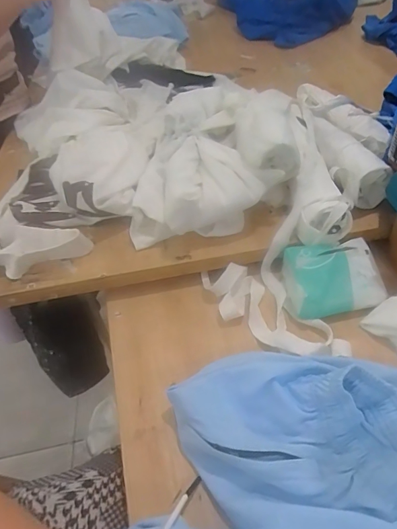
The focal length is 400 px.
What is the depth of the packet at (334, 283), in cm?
54.3
